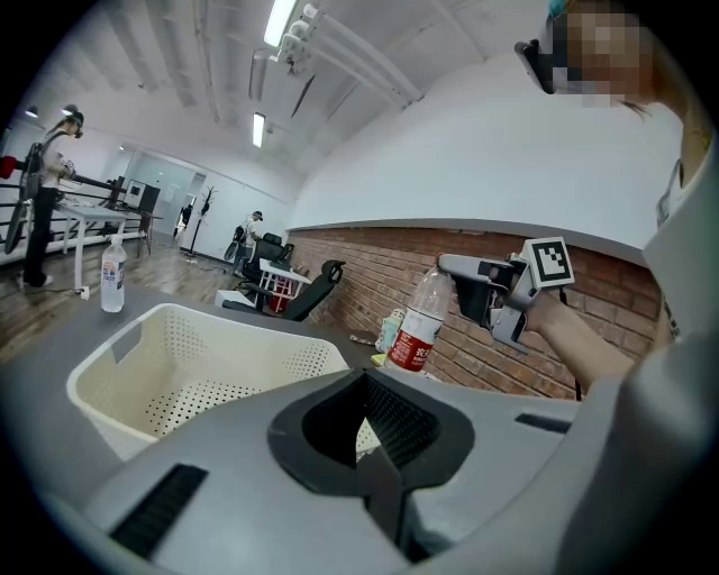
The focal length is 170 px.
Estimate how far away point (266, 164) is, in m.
3.60
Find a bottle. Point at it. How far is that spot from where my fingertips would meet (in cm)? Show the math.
Where the fingertips would meet: at (372, 363), depth ≈ 11.0 cm
Bottle: at (428, 308), depth ≈ 23.6 cm
Ahead = object depth - fingertip depth = 23.6 - 11.0 = 12.6 cm
Right of the fingertips ≈ 9.0 cm
Down from the fingertips ≈ -2.0 cm
Straight-line distance = sqrt(ahead^2 + right^2 + down^2) = sqrt(12.6^2 + 9.0^2 + (-2.0)^2) = 15.6 cm
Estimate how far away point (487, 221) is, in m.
0.54
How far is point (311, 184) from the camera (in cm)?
322.7
